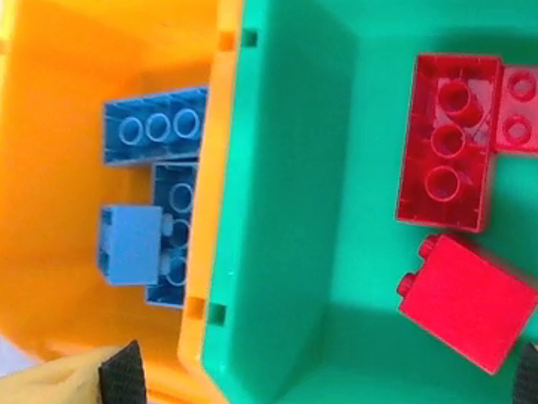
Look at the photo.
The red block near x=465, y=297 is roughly 3.8 cm across.
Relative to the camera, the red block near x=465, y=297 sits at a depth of 19.7 cm.
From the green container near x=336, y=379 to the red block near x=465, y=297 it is 6.8 cm.
